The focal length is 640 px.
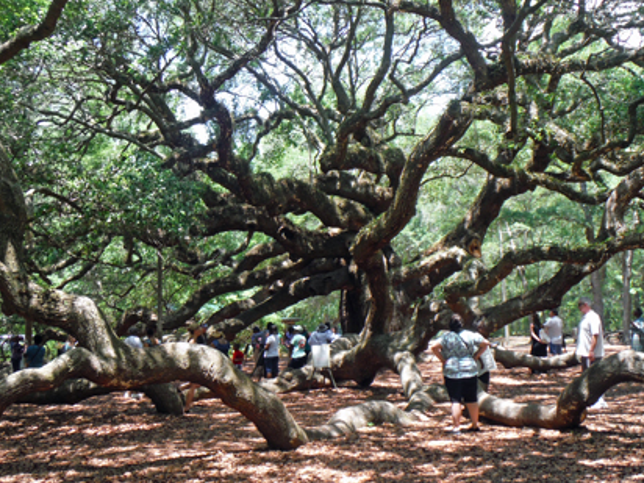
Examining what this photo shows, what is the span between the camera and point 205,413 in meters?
9.64

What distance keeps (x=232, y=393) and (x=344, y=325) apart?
31.3 ft

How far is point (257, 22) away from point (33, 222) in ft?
18.5

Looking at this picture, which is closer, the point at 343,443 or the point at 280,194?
the point at 343,443

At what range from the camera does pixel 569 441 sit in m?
6.74

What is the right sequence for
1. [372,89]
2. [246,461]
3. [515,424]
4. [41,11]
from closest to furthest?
[246,461] → [515,424] → [41,11] → [372,89]

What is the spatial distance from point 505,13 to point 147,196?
609 centimetres

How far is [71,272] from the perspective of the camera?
1806 cm

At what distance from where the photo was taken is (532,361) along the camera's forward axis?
13706 millimetres

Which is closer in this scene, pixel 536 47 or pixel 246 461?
pixel 246 461

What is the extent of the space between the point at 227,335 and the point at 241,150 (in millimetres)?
5044

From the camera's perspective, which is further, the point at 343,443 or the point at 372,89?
the point at 372,89

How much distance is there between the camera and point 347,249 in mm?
13980

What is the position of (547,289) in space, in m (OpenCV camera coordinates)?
(4.01, 0.85, 11.96)

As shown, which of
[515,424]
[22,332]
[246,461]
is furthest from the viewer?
[22,332]

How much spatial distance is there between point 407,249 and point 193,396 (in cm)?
2098

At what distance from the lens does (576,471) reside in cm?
569

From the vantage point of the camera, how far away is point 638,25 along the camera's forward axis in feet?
38.6

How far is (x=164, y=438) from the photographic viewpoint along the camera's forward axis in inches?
308

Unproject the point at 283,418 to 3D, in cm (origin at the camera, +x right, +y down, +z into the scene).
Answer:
(-40, 179, 665)

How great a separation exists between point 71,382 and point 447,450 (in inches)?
245

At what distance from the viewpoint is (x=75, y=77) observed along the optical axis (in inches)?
426

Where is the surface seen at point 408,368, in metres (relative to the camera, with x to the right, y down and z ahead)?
(1.33, 1.96, 10.29)
